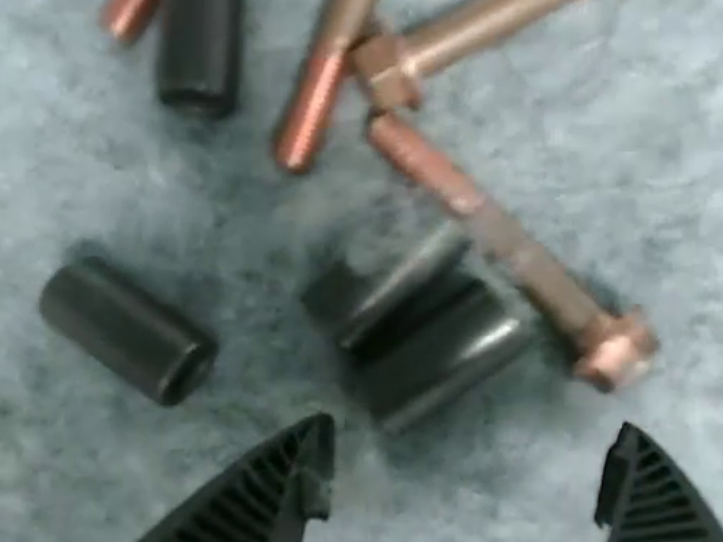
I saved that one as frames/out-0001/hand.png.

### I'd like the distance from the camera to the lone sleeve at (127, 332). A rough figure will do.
13 cm

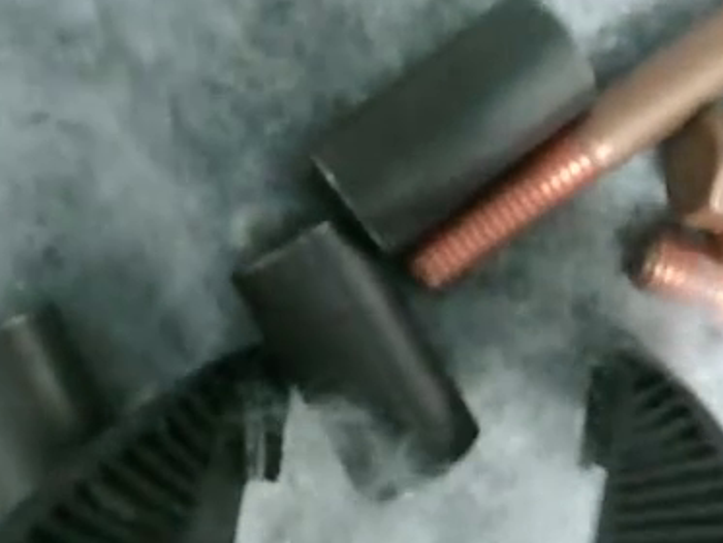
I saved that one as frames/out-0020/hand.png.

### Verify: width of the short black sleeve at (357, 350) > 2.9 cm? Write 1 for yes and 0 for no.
0

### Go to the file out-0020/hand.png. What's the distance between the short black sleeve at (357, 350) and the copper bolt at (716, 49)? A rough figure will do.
6 cm

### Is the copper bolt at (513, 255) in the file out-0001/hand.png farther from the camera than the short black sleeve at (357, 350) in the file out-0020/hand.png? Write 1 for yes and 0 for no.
1

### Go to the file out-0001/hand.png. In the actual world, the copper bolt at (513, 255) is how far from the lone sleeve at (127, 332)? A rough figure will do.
8 cm

